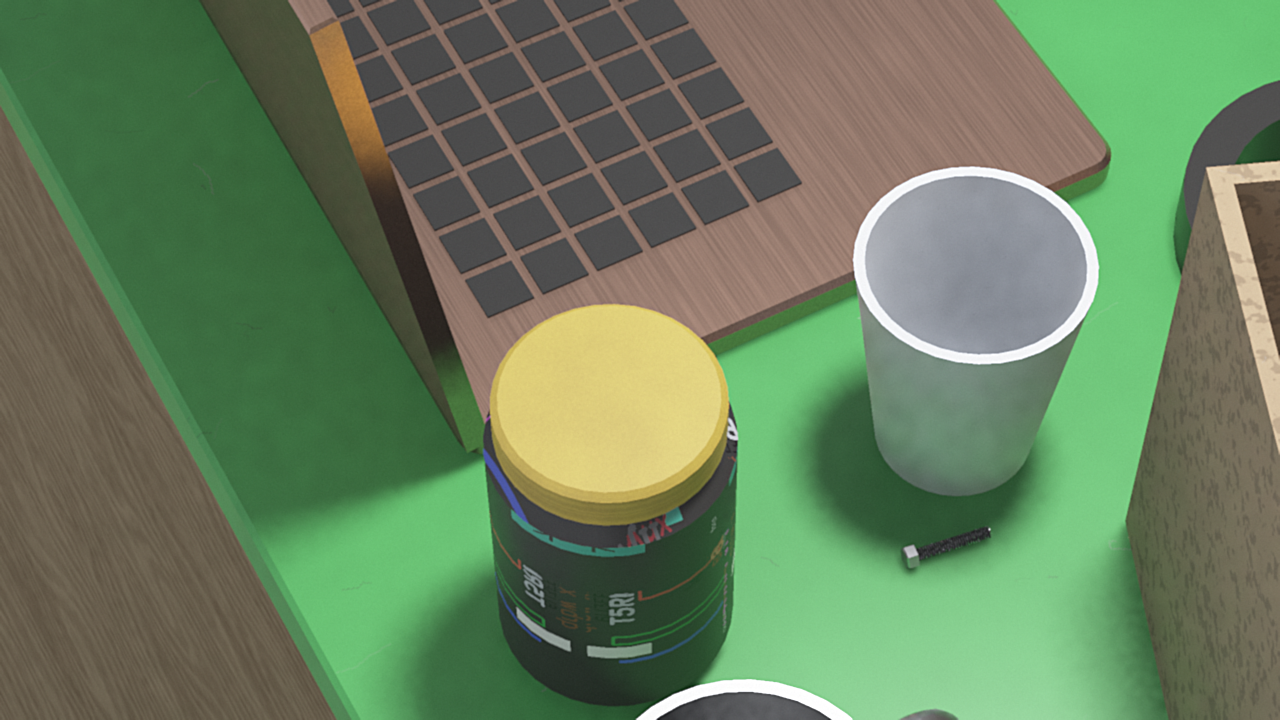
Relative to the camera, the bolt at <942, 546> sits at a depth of 89.9cm.
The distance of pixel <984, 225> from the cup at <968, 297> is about 3.1cm.
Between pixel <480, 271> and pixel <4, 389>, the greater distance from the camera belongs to pixel <4, 389>.
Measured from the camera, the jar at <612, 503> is 78.4cm away.
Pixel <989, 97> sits 98.6cm from the camera.
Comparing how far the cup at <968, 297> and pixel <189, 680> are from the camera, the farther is pixel <189, 680>.
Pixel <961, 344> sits 93.0cm from the camera.
